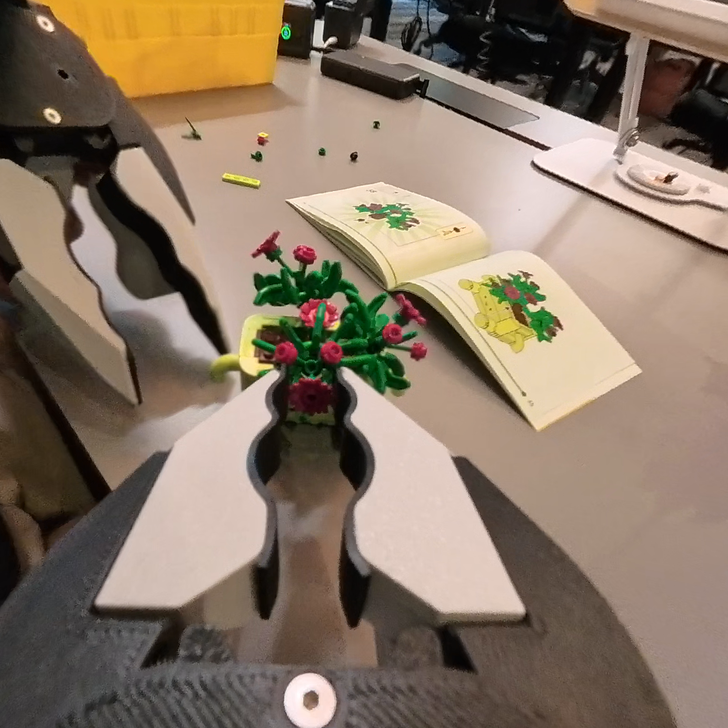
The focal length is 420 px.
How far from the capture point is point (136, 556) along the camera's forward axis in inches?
2.50

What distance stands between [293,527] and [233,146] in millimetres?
393

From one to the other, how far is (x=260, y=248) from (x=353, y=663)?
0.166 metres

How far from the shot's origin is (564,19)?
1795 mm

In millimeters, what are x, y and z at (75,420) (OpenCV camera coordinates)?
(-137, 27, 181)

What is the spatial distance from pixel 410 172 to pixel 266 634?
1.409 feet

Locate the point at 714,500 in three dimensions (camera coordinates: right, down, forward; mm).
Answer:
(169, 70, 227)

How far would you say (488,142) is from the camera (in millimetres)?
555

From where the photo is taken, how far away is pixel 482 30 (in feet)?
5.828

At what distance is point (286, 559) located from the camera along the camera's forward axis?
0.159 meters

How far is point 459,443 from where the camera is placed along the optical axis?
0.220 metres

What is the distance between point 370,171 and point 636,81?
0.296 meters

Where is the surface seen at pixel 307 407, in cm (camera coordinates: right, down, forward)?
(-2.1, 1.6, 14.6)

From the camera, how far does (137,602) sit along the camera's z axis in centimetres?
5.7

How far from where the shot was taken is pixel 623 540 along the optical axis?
0.199 meters

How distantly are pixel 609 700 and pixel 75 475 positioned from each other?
296 mm

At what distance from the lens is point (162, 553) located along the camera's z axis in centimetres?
6.5
